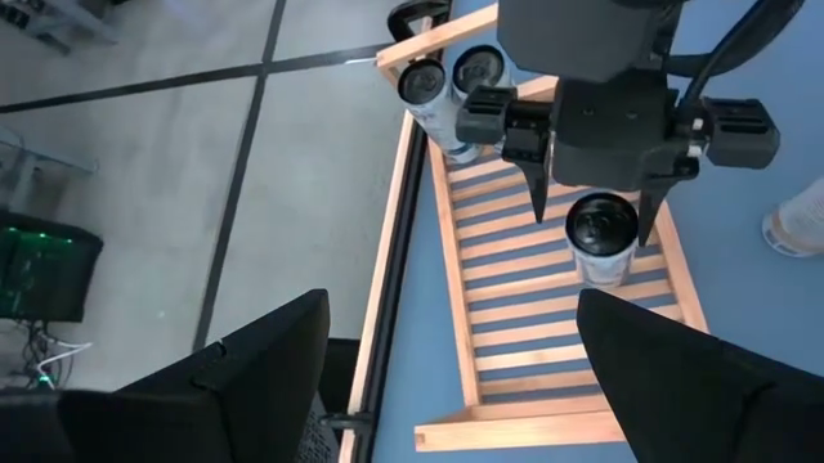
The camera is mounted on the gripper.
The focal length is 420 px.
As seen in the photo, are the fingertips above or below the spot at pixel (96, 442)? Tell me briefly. The fingertips appear above the spot at pixel (96, 442) in the photo.
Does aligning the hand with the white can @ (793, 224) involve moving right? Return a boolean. True
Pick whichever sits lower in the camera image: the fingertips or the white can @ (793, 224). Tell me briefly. The fingertips are lower in the camera image.
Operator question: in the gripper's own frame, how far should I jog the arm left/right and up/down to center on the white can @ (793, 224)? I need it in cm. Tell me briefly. Go 31 centimeters right and 6 centimeters down.
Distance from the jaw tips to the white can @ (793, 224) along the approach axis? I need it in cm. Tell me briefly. Approx. 24 centimeters.
